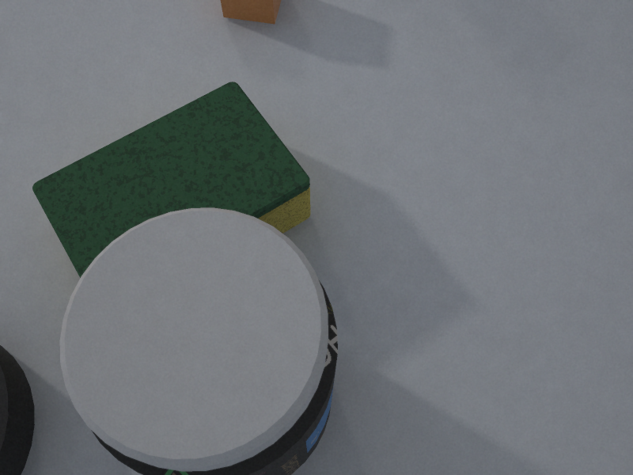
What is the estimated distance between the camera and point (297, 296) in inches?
6.59

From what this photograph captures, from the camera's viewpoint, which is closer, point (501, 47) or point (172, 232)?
point (172, 232)

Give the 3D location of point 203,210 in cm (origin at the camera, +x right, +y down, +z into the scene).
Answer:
(-3.3, -0.8, 17.9)

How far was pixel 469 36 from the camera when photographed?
0.341 m

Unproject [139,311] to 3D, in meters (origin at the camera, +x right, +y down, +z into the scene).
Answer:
(-0.048, 0.020, 0.166)

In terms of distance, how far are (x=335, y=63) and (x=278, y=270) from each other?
0.638 feet

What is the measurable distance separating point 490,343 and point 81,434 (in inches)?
7.03

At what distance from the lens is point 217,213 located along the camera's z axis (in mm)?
178

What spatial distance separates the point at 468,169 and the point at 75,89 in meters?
0.211

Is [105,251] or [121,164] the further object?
[121,164]

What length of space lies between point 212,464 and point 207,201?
0.130 metres

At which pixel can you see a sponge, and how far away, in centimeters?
(177, 175), 26.3 centimeters

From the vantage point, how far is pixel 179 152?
268mm

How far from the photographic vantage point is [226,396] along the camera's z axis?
156mm

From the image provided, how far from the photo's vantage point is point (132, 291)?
0.551 ft

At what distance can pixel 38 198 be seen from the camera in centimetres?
25.9

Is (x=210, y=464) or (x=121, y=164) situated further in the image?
(x=121, y=164)

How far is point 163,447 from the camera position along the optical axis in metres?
0.151
